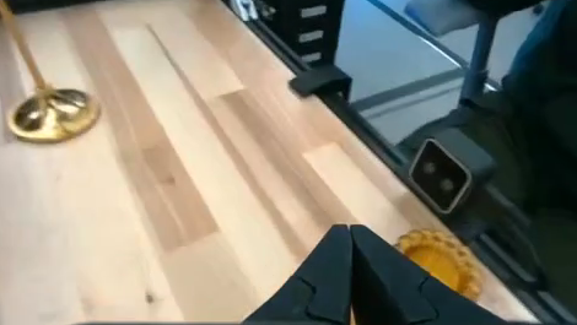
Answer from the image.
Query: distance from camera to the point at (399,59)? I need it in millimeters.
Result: 2148 mm
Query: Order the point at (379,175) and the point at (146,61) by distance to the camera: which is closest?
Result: the point at (379,175)
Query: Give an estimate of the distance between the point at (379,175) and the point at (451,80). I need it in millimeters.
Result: 1923 mm
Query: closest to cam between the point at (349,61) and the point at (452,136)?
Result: the point at (452,136)
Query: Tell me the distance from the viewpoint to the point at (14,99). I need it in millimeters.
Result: 379 mm
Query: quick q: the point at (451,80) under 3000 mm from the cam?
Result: yes
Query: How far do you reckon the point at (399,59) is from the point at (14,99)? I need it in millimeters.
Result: 2029 mm
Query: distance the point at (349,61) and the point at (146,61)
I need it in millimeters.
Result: 1783 mm
